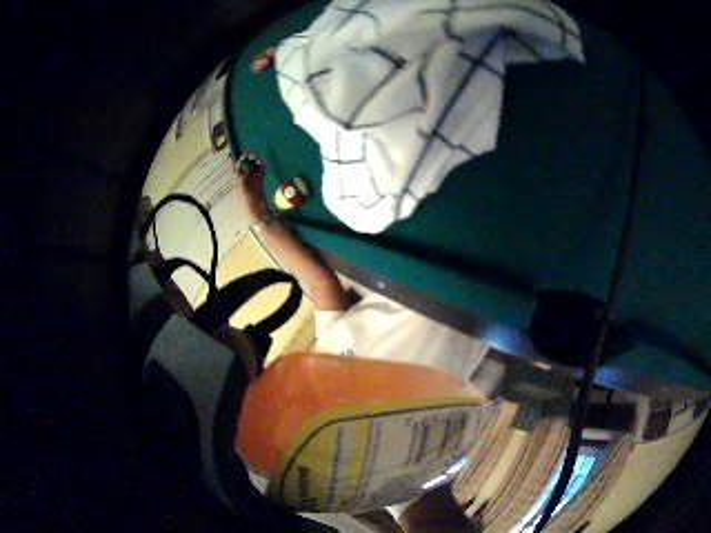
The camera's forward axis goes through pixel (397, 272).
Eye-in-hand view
Q: What's the range from the camera to the surface at x=441, y=267? I need it in inches. Just the number.
A: 7
Q: What's the range from the camera to the surface at x=543, y=278? I need it in inches. Just the number.
A: 5
Q: What's the range from the camera to the surface at x=354, y=220? I need it in inches. Just the number.
A: 9
Q: What's the range from the camera to the surface at x=529, y=161? I need it in inches. Just the number.
A: 3
